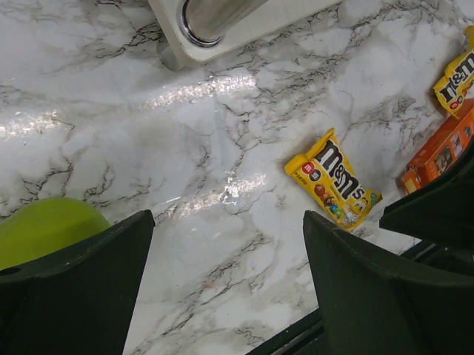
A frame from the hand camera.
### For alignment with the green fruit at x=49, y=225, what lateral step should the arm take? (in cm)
left: 9.5

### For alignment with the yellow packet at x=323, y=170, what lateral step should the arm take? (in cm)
right: 9.1

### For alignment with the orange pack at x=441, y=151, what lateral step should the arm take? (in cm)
right: 28.1

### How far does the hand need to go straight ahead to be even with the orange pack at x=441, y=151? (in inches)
7.8

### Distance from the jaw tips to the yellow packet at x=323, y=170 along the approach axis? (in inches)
4.5

